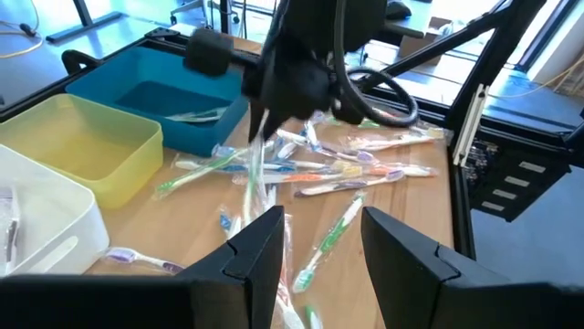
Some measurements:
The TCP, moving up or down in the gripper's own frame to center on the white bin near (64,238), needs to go 4.2 in down.
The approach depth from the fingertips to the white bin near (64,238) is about 5.7 in.
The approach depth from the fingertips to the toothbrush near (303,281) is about 7.1 in.
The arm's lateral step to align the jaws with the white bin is 9.2 in to the left.
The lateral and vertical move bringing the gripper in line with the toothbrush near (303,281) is 0.0 in to the left and 7.3 in down.
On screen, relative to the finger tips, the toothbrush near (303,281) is lower.
